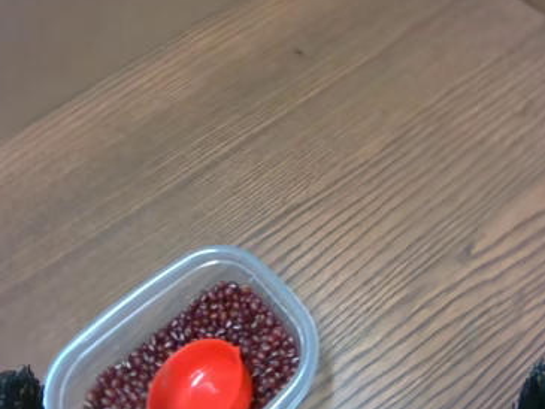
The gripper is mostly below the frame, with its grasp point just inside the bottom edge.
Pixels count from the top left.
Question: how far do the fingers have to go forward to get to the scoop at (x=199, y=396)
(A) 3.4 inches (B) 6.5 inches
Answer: B

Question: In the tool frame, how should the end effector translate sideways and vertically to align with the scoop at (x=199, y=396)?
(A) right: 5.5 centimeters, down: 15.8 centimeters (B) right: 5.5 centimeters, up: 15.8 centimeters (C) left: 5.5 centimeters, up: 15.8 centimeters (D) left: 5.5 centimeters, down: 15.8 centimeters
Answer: D

